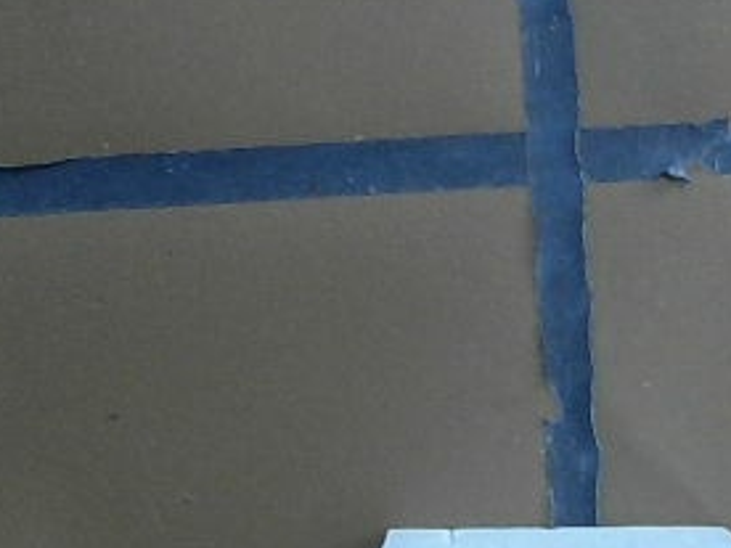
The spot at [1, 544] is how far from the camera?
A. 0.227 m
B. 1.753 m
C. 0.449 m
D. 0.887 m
A

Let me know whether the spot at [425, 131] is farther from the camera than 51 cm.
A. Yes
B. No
B

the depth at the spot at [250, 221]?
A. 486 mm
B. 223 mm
B

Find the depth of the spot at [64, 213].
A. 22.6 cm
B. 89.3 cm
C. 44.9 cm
A

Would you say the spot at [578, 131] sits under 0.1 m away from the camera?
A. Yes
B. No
B

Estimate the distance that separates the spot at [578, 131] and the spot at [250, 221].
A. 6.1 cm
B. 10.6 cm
A

